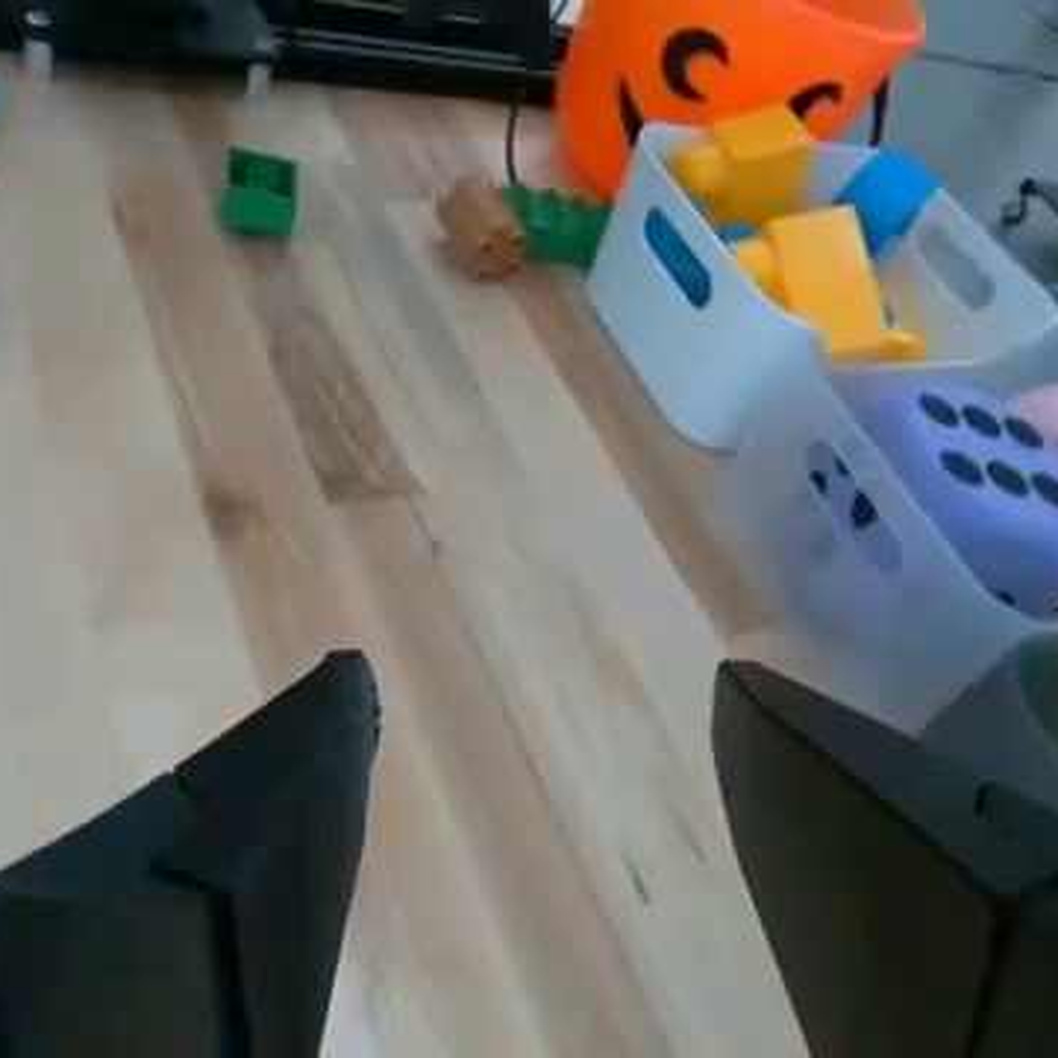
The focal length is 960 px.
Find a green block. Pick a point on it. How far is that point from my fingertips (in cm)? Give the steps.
Where the fingertips would meet: pixel (548, 696), depth ≈ 10.9 cm
Green block: pixel (263, 174), depth ≈ 42.0 cm
Forward = object depth - fingertip depth = 42.0 - 10.9 = 31.1 cm
Right of the fingertips ≈ -9.5 cm
Down from the fingertips ≈ -17.6 cm
Distance = √(forward² + right² + down²) = √(31.1² + (-9.5)² + (-17.6)²) = 37.0 cm
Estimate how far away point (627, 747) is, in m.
0.32
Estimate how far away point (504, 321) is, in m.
0.45
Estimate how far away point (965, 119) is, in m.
3.52
